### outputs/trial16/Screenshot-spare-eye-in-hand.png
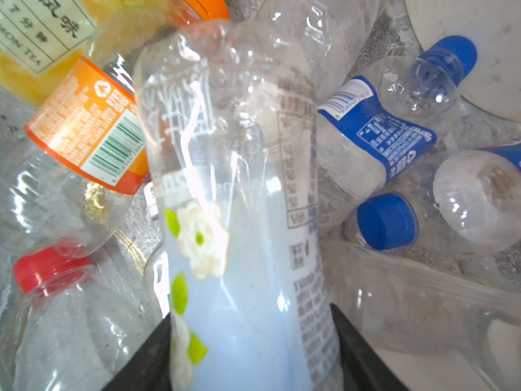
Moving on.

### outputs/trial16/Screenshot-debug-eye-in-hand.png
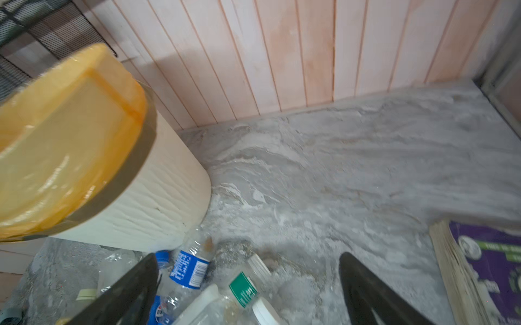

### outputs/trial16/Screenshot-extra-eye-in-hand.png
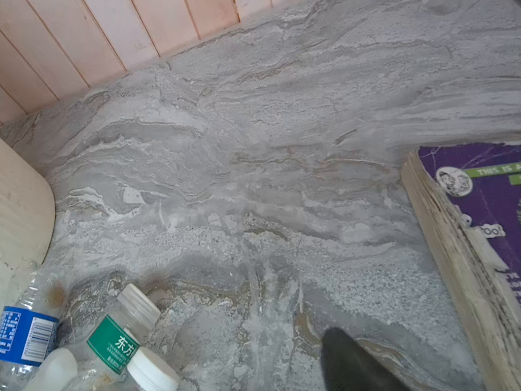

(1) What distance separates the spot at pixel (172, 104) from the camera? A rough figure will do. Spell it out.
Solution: seventeen inches
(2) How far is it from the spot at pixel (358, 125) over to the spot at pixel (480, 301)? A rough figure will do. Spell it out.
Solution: six inches
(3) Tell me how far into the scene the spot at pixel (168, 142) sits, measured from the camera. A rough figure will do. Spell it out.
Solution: sixteen inches
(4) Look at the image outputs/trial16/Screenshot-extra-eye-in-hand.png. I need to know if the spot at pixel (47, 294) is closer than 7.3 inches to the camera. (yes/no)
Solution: no
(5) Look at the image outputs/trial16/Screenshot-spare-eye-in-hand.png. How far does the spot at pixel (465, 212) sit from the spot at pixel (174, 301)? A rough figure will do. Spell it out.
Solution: six inches
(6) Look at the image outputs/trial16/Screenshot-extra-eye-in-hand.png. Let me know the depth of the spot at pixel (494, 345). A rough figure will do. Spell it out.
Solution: ten inches
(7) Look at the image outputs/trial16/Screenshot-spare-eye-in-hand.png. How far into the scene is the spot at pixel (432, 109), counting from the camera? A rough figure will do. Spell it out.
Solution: six inches
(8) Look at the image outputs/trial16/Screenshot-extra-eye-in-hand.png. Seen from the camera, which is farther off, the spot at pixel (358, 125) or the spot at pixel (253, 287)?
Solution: the spot at pixel (358, 125)
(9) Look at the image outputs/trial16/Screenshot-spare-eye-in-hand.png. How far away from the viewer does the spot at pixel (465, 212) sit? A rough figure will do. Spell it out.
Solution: five inches
